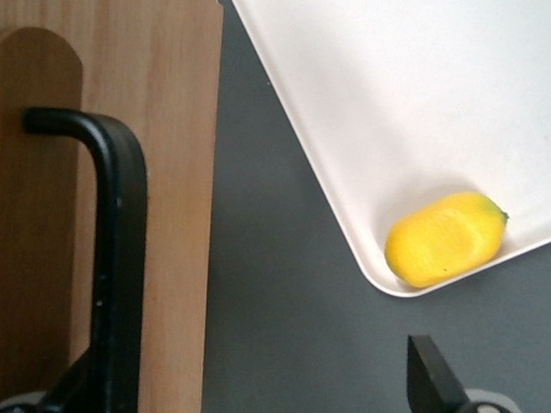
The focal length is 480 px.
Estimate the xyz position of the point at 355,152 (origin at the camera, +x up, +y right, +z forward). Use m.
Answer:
(0.042, 0.061, 0.365)

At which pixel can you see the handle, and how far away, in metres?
[122, 255], 0.117 metres

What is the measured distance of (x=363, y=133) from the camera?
361 mm

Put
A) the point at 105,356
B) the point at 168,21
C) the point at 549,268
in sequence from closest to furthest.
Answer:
the point at 105,356
the point at 168,21
the point at 549,268

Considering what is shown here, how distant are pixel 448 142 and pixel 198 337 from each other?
0.222m

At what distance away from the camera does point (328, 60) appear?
0.367m

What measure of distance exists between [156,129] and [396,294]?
0.765 ft

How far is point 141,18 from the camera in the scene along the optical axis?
0.601 ft

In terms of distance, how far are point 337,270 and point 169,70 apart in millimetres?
230

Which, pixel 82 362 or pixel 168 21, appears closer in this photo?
pixel 82 362

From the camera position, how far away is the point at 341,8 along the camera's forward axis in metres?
0.360

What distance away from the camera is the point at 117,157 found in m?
0.118

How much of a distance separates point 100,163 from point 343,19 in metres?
0.293

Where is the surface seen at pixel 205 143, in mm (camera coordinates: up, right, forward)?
(30, -33, 230)

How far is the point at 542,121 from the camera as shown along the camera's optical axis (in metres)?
0.315

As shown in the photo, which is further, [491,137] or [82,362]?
[491,137]

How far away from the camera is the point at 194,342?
0.737 ft

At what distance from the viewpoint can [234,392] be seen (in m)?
0.426
